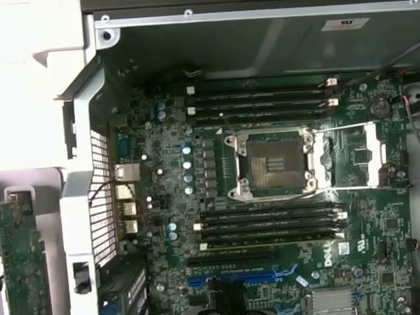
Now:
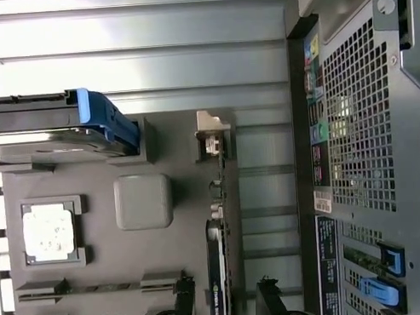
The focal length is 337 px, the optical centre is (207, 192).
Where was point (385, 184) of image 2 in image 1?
hidden
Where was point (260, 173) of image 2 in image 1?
hidden
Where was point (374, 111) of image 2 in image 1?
hidden
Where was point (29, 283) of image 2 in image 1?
out of view
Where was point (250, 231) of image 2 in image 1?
hidden
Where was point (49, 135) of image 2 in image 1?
out of view
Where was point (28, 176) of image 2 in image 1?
out of view
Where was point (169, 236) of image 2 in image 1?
hidden
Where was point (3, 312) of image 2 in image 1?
out of view
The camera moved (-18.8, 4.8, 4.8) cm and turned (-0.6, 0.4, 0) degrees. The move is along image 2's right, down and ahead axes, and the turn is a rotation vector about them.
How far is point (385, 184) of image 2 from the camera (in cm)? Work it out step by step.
Same point in image 1: hidden, so can't triangulate
Estimated depth ~ 19.0 cm
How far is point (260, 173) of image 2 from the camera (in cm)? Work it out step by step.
Same point in image 1: hidden, so can't triangulate
Estimated depth ~ 31.9 cm
